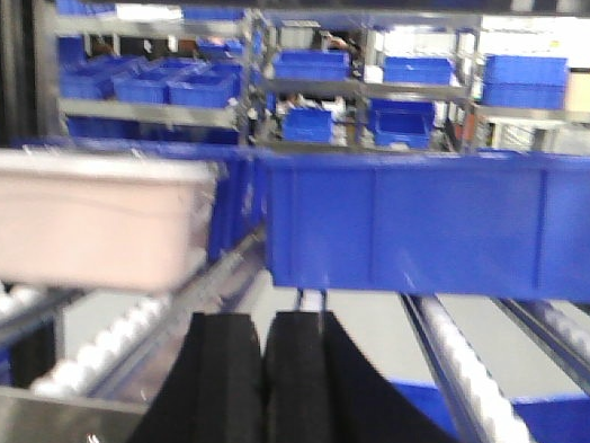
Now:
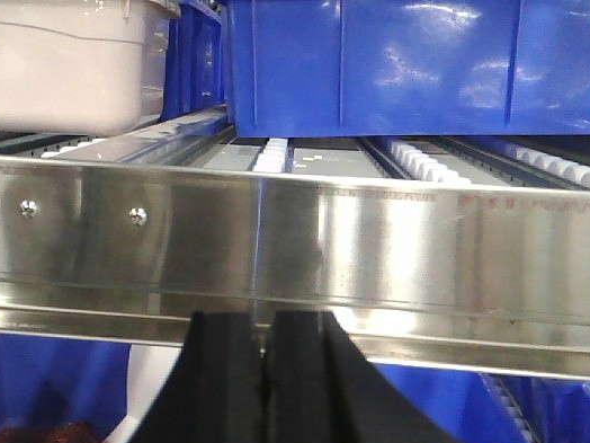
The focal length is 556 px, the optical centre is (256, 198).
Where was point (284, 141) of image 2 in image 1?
[319, 292]
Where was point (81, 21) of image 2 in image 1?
[142, 204]
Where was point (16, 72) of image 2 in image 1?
[82, 242]
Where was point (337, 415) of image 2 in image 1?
on the gripper
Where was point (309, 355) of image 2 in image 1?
on the gripper
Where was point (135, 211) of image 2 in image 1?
out of view
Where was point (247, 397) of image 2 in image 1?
on the gripper
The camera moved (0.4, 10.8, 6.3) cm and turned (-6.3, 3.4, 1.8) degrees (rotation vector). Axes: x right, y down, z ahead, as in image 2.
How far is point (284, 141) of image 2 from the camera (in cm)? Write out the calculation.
In image 1: (319, 292)
Lens distortion: small
With the camera's turn undone = (319, 292) rotated by (6.3, -3.4, -1.8) degrees = (287, 228)
Parallax in y = 228 - 141 = 87 px
Pixels from centre = 228 - 198 = 30 px
Depth = (focal length * move down - pixels from centre * move ahead) / parallax = (556 * 10.8 - 30 * 6.3) / 87 = (6004.8 - 189) / 87 = 5815.8 / 87 = 66.8 cm
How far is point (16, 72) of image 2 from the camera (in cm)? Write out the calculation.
In image 1: (82, 242)
Lens distortion: small
With the camera's turn undone = (82, 242) rotated by (6.3, -3.4, -1.8) degrees = (46, 187)
Parallax in y = 187 - 72 = 115 px
Pixels from centre = 187 - 198 = -11 px
Depth = (focal length * move down - pixels from centre * move ahead) / parallax = (556 * 10.8 - (-11) * 6.3) / 115 = (6004.8 - (-69.3)) / 115 = 6074.1 / 115 = 52.8 cm
